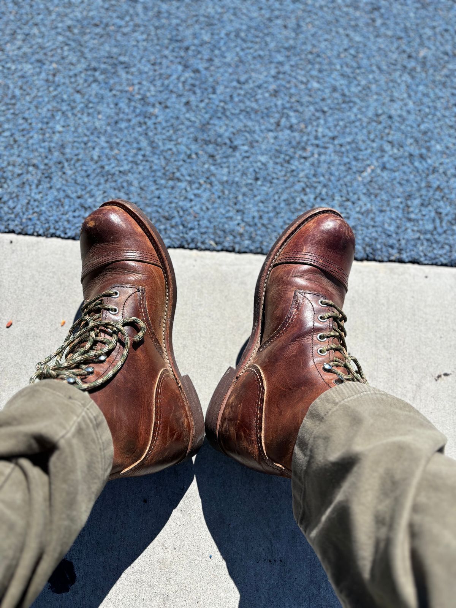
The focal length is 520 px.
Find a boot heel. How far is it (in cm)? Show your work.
Location: (217, 406)
Endpoints: (209, 442), (228, 367)
Size in pixels = sqrt((228 - 209)**2 + (442 - 367)**2) = 77 px
True size ~ 8.6 cm
Distance = focal length * true size / size in pixels = 520 * 8.6 / 77 = 58.1 cm
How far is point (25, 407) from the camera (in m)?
0.389
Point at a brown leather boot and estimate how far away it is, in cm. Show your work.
Location: (130, 343)
Endpoints: (108, 202), (149, 472)
Size in pixels = sqrt((149 - 108)**2 + (472 - 202)**2) = 273 px
True size ~ 28.7 cm
Distance = focal length * true size / size in pixels = 520 * 28.7 / 273 = 54.7 cm
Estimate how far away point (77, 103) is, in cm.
69.0
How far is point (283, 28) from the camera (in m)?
0.721
